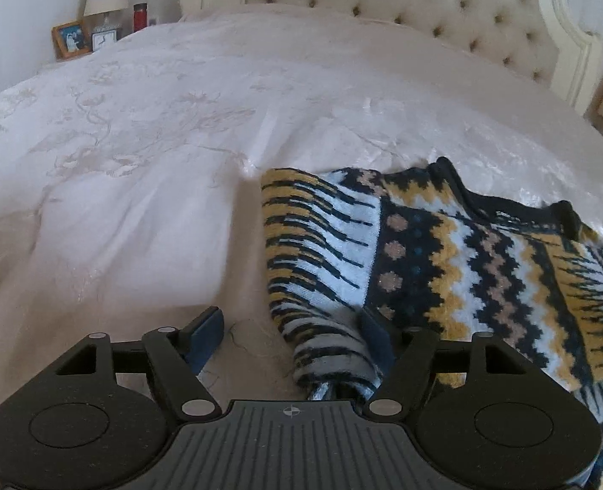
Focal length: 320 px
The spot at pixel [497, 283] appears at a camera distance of 5.8 in.
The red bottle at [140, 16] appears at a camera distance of 34.7 in.
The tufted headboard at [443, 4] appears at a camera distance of 31.7 in.
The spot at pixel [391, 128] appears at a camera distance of 11.4 in.
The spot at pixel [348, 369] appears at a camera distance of 4.2 in.
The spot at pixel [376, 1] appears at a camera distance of 33.3 in.
